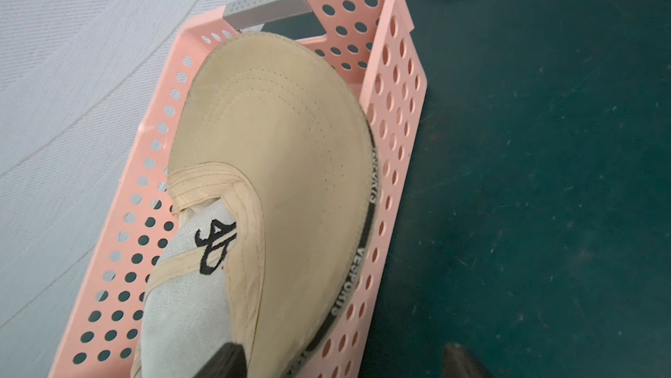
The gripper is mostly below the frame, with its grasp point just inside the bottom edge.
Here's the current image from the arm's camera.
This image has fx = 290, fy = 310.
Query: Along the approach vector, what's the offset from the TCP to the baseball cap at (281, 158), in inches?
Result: 2.9 in
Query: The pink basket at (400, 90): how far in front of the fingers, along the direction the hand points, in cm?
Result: 10.7 cm
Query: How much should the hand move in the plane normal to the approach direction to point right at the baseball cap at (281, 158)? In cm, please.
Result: 3.0 cm to the left / 3.8 cm up
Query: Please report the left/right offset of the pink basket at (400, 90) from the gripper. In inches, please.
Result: 1.2 in to the right
